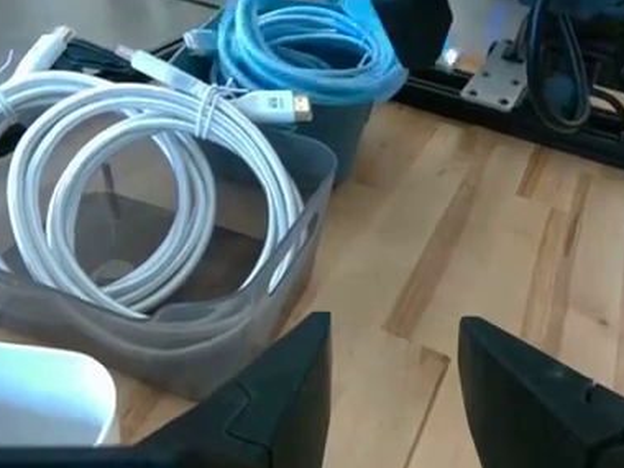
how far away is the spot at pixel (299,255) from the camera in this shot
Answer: 28 cm.
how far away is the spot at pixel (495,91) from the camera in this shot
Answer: 50 cm.
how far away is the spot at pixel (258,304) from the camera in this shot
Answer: 26 cm.
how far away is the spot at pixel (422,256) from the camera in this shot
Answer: 36 cm.
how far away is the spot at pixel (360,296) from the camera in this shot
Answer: 32 cm.
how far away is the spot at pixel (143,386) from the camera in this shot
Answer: 27 cm.
